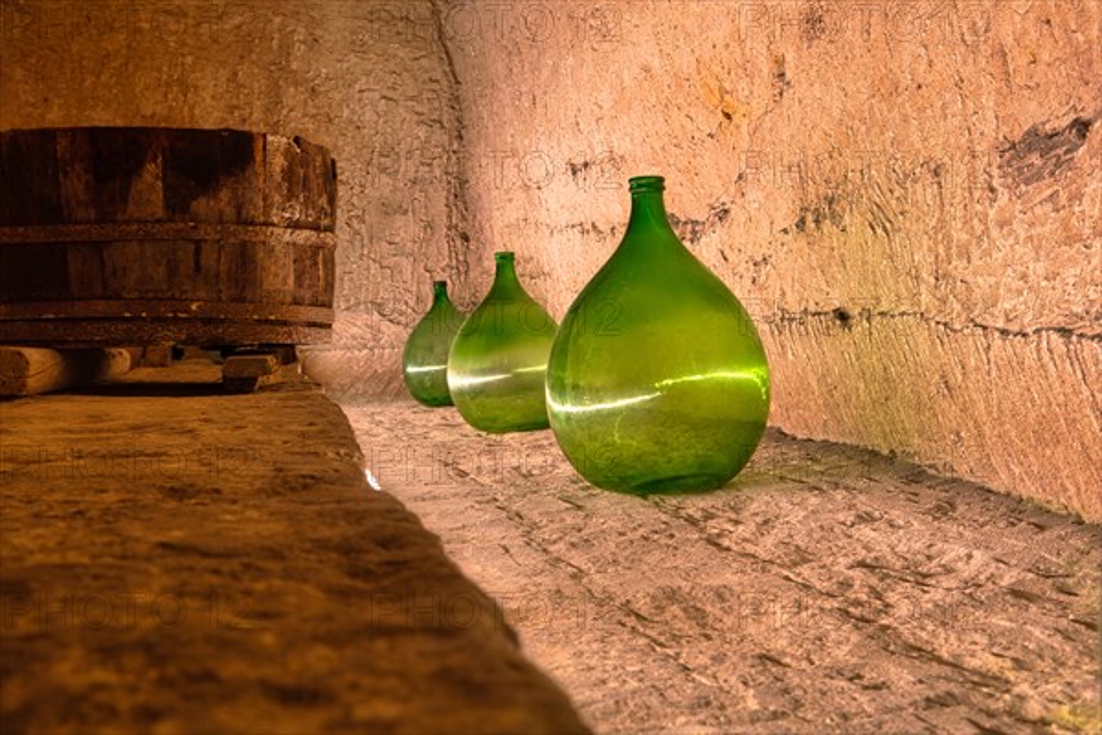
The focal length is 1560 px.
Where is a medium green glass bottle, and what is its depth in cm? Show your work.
Position in the image: (658, 368)
Opposite edges: (643, 177), (665, 489)
Span in pixels = sqrt((665 - 643)^2 + (489 - 177)^2) = 313 px
Real span ≈ 54.0 cm
Depth = focal length * real span / span in pixels = 1560 * 54.0 / 313 = 269.1 cm
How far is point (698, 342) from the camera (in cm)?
266.7
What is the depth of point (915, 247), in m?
2.790
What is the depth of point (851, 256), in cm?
300.4
